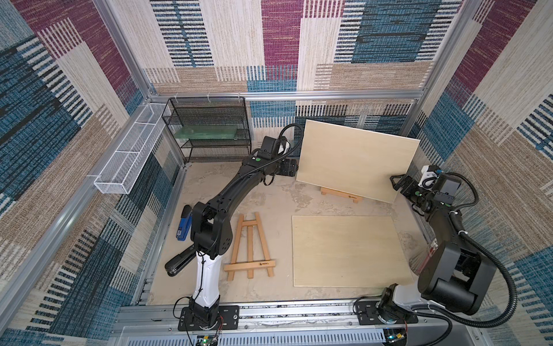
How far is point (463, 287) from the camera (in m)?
0.444
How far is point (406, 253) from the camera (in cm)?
88.3
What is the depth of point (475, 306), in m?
0.425
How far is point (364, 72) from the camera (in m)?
0.903
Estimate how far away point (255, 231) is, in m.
0.952
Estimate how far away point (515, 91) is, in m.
0.606
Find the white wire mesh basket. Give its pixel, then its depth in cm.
(121, 169), 73.2 cm
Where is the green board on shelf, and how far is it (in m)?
(187, 131), 1.003 m
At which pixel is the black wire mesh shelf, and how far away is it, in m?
(202, 127), 1.084 m
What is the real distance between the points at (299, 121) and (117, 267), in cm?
95.8
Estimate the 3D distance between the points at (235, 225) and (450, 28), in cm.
111.1
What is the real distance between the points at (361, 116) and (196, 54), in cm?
78.2
